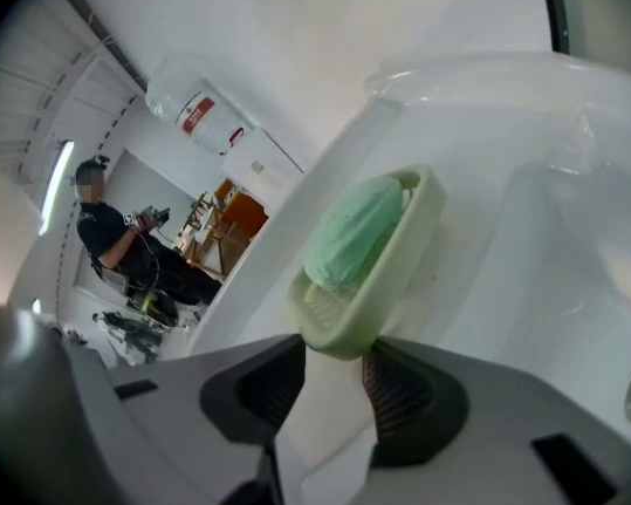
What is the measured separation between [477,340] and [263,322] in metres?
0.178

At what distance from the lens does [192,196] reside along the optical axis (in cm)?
290.5

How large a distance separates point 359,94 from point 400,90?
0.122 meters

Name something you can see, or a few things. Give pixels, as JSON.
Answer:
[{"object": "pale yellow-green plastic soap dish", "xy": [364, 267]}]

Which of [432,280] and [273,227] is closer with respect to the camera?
[432,280]

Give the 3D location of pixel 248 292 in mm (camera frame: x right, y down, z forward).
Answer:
(-76, 45, 195)

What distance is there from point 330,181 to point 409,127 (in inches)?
4.86

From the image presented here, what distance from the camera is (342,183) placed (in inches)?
7.68

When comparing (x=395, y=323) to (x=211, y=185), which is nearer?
(x=395, y=323)

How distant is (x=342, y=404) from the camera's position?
9.3 centimetres

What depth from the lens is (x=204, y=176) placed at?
9.128 feet

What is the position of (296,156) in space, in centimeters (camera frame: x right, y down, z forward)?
(-10.0, -48.0, 82.0)

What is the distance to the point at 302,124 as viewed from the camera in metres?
0.510

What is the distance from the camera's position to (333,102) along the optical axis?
1.092 ft

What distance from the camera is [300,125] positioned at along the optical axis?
0.528 meters

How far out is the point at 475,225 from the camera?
3.57 inches

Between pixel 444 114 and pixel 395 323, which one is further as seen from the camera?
pixel 444 114

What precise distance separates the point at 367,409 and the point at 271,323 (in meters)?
0.114
